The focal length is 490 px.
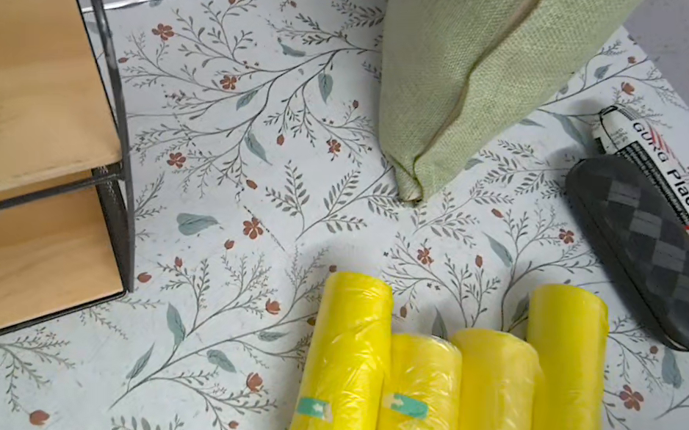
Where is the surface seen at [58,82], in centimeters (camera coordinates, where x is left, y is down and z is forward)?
(11.6, -5.1, 18.0)

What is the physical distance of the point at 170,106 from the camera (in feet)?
1.280

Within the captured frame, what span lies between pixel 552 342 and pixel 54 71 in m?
0.364

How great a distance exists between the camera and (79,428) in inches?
10.81

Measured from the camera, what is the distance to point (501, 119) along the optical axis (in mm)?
395

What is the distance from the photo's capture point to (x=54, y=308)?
283 mm

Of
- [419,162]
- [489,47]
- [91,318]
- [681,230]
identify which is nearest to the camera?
[91,318]

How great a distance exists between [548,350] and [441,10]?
234 mm

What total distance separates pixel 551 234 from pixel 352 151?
0.604 feet

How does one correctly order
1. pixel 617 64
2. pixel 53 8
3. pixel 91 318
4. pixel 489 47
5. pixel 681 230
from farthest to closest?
pixel 617 64 > pixel 681 230 > pixel 489 47 > pixel 91 318 > pixel 53 8

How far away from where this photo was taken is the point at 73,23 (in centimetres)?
19.5

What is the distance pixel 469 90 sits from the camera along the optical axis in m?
0.370

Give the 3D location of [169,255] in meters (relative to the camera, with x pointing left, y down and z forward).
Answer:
(0.129, 0.028, 0.341)

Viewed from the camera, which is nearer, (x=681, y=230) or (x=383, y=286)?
(x=383, y=286)

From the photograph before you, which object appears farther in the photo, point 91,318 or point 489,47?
point 489,47

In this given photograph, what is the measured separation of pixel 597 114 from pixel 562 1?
0.808ft

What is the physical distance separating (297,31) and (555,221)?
28.0 cm

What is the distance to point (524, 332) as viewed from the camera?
0.428 m

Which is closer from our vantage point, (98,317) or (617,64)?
(98,317)

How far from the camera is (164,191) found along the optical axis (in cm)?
35.9

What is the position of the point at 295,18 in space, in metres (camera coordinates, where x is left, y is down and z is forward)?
(0.051, -0.174, 0.478)

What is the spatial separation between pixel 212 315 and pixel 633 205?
1.192 feet

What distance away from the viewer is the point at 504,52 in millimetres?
347
